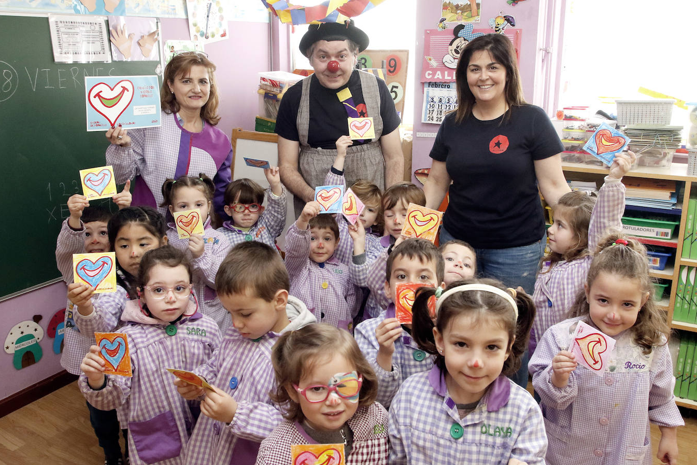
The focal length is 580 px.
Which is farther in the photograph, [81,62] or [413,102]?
[413,102]

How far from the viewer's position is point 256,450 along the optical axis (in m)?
1.81

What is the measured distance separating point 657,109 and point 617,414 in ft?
6.35

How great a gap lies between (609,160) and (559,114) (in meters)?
1.76

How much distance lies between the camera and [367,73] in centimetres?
296

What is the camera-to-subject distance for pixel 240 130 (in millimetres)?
4461

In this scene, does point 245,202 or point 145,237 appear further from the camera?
point 245,202

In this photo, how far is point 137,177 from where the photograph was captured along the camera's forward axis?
2.91 metres

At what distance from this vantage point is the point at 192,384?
1.62 meters

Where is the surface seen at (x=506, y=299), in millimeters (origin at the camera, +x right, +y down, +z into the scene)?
(407, 172, 1498)

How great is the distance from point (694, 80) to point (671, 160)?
1114 mm

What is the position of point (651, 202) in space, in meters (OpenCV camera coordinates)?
(1.65, -0.16, 3.17)

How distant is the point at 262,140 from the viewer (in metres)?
4.35

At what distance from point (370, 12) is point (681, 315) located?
328 centimetres

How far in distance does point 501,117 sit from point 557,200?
1.37 feet

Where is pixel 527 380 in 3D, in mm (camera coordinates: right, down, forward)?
(831, 689, 2703)

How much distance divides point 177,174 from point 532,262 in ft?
5.63

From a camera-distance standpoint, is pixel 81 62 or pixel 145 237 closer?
pixel 145 237

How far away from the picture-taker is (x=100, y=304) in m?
2.18

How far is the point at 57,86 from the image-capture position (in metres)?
3.14

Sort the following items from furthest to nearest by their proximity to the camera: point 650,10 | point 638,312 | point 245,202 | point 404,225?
point 650,10
point 245,202
point 404,225
point 638,312

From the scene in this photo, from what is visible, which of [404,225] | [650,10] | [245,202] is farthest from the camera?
[650,10]

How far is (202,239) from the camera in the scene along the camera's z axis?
255cm
